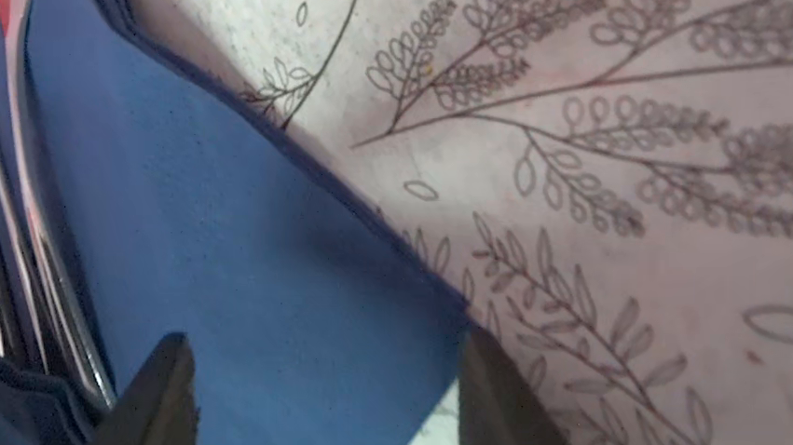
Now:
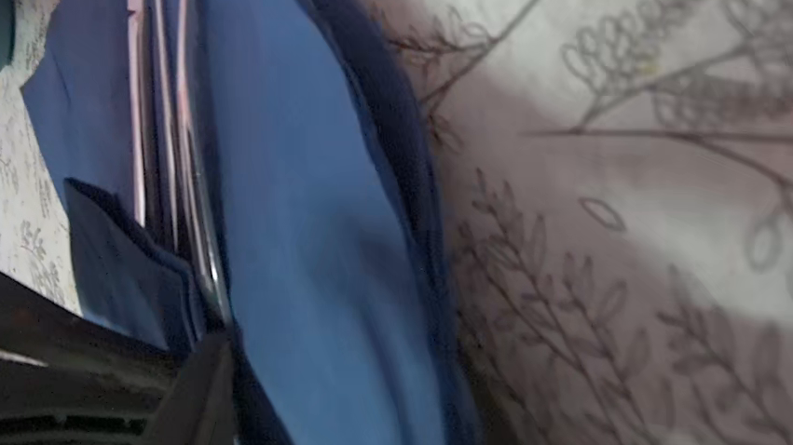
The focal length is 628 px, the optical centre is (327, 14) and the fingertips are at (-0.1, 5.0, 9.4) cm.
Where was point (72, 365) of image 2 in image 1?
out of view
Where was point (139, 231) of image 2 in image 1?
out of view
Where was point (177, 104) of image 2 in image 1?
[25, 218]
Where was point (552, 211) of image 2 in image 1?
[385, 202]
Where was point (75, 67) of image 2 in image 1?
out of view
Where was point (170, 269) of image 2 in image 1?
[43, 391]
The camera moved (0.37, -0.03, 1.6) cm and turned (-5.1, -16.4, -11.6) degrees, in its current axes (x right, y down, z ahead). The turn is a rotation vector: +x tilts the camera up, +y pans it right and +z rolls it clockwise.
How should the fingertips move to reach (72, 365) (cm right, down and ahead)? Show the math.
Match in image 1: out of view, so can't triangulate
Estimated depth ≈ 14.9 cm
Right of the camera ≈ -6.1 cm
Down from the camera ≈ 7.8 cm
From the fingertips = (right, down, depth) - fingertips = (-6.1, 7.8, 14.9) - (-0.1, 5.0, 9.4) = (-6.0, 2.8, 5.5) cm
If I closed now, would that point be between the fingertips? no
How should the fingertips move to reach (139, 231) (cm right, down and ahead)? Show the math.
Match in image 1: out of view, so can't triangulate
Estimated depth ≈ 18.7 cm
Right of the camera ≈ -5.6 cm
Down from the camera ≈ 6.0 cm
From the fingertips = (right, down, depth) - fingertips = (-5.6, 6.0, 18.7) - (-0.1, 5.0, 9.4) = (-5.5, 1.0, 9.3) cm
If I closed now, would that point be between the fingertips? no
